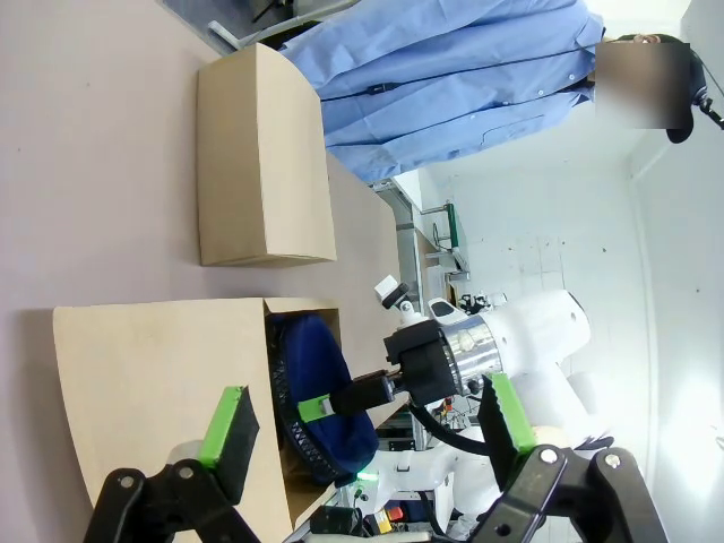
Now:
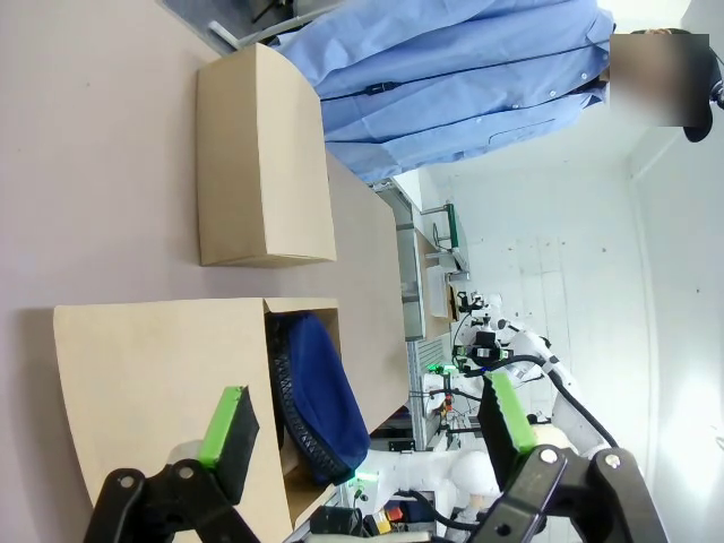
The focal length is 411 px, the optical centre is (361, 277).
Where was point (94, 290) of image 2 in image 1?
[94, 290]
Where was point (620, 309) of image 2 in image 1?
[620, 309]
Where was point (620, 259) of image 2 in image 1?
[620, 259]
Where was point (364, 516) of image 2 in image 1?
[365, 516]
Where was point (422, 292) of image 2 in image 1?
[422, 291]
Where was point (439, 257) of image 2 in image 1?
[439, 257]
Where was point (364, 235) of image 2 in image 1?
[365, 235]
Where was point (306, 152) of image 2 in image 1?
[306, 151]
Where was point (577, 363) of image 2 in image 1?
[577, 363]
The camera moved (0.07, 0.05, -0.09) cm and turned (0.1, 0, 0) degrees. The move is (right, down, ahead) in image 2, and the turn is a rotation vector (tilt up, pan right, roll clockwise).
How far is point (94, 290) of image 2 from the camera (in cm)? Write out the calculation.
In image 1: (94, 290)
Lens distortion: too large to triangulate
Depth by eye ≈ 28.1 cm
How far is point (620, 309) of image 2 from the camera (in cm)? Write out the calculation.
In image 1: (620, 309)
Lens distortion: too large to triangulate
Depth by eye ≈ 294.4 cm
